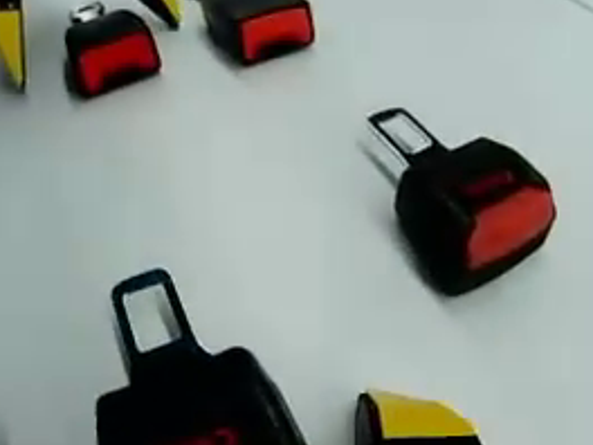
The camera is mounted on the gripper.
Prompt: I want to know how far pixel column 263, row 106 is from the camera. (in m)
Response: 0.235

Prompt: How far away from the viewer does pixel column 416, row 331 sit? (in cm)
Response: 15.2

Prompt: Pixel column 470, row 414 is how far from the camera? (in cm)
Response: 13.2

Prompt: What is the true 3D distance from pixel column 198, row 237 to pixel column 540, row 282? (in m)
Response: 0.133

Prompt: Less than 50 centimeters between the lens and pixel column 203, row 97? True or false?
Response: True.

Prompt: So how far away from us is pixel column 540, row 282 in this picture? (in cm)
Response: 16.2

